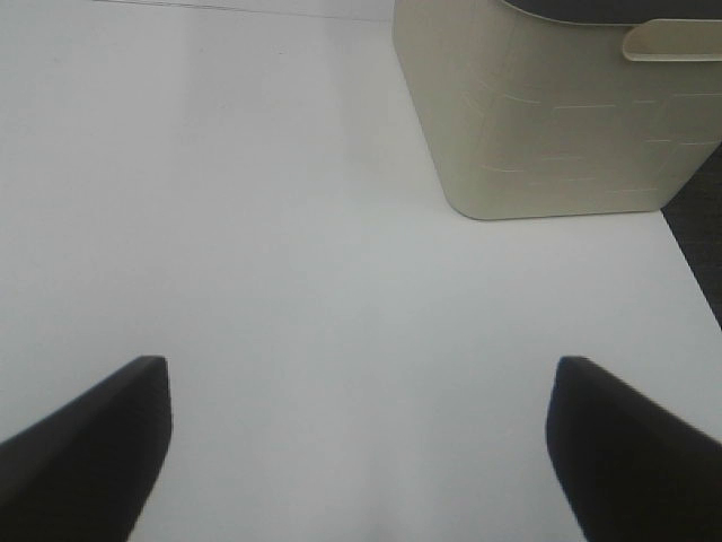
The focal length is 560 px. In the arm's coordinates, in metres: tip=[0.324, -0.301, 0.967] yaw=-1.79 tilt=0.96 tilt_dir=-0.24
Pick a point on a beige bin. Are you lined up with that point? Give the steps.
Beige bin: at (553, 113)
Going straight down, the gripper lands: below the image
Error right in the image ≈ 0.141 m
Error up in the image ≈ 0.251 m
Image right, in the arm's axes = (cos(yaw), sin(yaw)) = (cos(-1.79), sin(-1.79)) = (-0.217, -0.976)
Image up, in the arm's axes = (-sin(yaw), cos(yaw)) = (0.976, -0.217)
Move = error right × image right + error up × image up = 0.141 × (-0.217, -0.976) + 0.251 × (0.976, -0.217) = (0.214, -0.192) m
Target = tip + move = (0.324, -0.301) + (0.214, -0.192) = (0.538, -0.493) m
Length of the move = √(0.214² + (-0.192)²) = 0.288 m
Lined up (within 0.02 m)? 0.288 ≥ 0.02, so no
